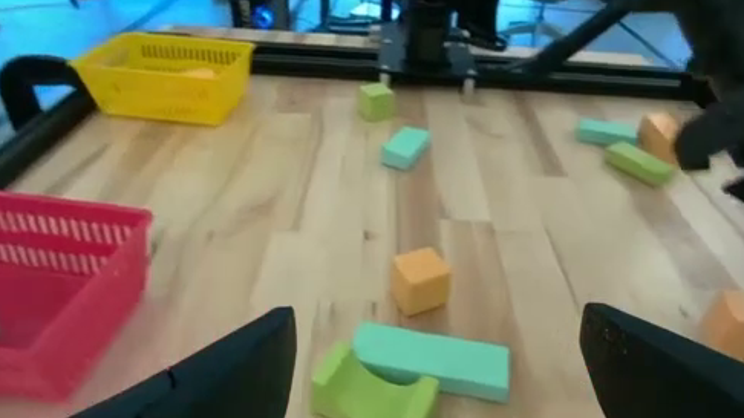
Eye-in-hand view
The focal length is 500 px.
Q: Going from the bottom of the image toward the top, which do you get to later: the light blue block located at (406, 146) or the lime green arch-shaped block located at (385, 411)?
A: The light blue block.
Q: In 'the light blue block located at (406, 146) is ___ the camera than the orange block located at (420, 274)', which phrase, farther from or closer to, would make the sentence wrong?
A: Closer to.
